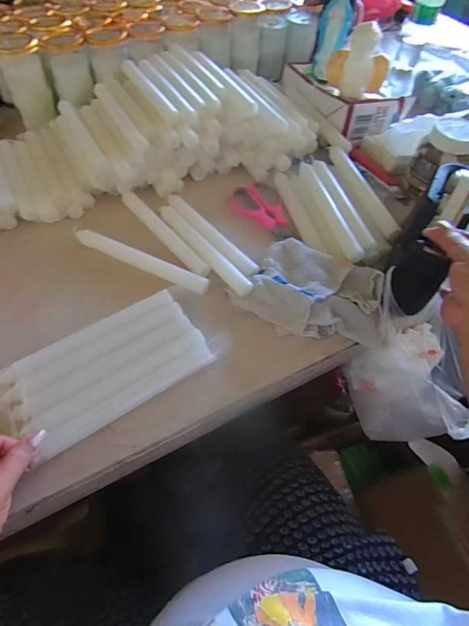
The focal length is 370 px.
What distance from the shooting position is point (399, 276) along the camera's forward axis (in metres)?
0.476

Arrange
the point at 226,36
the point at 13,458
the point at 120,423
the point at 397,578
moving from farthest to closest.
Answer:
the point at 226,36
the point at 397,578
the point at 120,423
the point at 13,458

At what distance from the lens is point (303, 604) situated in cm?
22.7

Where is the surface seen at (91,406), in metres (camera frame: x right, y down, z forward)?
(-0.145, 0.094, 0.371)

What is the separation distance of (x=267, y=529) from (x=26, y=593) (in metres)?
0.299

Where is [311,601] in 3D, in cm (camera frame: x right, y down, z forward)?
(4.6, 17.3, 22.8)

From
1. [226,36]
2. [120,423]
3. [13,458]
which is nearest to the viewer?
[13,458]

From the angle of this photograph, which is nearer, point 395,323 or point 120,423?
point 120,423

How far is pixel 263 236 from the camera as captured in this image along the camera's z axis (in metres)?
0.518

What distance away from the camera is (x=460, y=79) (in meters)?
0.756

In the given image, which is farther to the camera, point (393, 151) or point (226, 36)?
point (226, 36)

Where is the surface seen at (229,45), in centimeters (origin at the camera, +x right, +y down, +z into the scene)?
(-0.9, -54.0, 72.5)

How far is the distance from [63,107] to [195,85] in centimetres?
22.9

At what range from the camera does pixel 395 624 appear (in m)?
0.216

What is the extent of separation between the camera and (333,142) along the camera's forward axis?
65.0 centimetres

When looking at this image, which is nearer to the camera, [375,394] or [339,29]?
[375,394]

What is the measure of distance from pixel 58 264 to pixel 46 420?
21.9 cm

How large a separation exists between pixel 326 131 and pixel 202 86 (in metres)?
0.240

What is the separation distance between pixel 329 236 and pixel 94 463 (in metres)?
0.401

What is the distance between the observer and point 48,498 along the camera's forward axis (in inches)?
13.56

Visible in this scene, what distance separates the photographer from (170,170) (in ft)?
1.837

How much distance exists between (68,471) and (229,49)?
0.797 metres

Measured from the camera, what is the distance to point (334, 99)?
652mm
